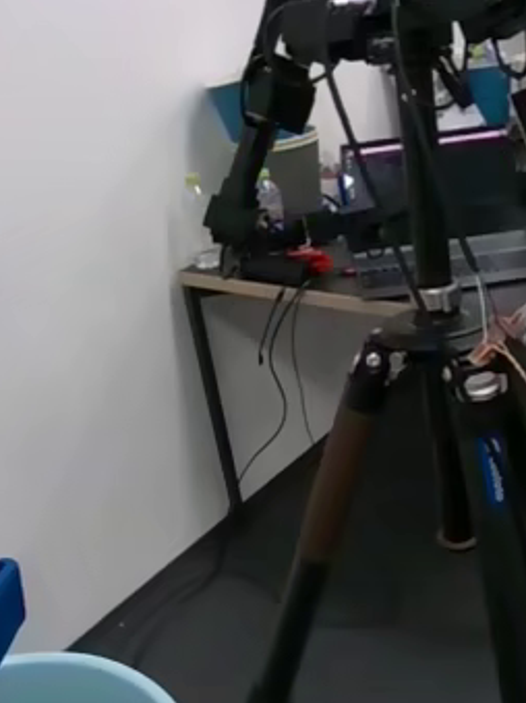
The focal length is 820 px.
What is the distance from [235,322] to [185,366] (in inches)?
6.72

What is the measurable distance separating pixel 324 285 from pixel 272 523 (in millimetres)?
732

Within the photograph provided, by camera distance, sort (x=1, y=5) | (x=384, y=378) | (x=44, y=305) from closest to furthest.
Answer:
(x=384, y=378) → (x=1, y=5) → (x=44, y=305)

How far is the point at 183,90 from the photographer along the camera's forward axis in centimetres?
173.2

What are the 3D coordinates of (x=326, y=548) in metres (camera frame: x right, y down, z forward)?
(0.067, 0.206, 0.853)

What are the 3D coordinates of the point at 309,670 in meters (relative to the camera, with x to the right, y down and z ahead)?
(0.095, 0.641, 1.633)

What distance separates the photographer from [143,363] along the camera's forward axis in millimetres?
1782

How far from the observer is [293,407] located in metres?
2.182

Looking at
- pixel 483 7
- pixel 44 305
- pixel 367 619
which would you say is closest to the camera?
pixel 483 7

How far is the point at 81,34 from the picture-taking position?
152.7cm

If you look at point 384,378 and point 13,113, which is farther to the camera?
point 13,113

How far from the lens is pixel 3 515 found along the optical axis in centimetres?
158.1

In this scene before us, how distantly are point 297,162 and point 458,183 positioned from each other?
34.9 cm

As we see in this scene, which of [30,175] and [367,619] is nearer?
[30,175]

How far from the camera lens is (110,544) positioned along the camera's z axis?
179.9 cm

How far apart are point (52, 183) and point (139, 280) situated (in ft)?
0.937

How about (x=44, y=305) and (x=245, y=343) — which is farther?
(x=245, y=343)

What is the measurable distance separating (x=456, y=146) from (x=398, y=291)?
36.7 centimetres

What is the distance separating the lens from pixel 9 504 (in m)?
1.585

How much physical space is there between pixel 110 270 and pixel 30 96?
36.8 centimetres

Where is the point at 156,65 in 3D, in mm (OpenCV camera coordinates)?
(-215, -581, 1665)

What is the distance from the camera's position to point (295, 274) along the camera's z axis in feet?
5.328

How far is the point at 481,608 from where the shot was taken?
1697 mm
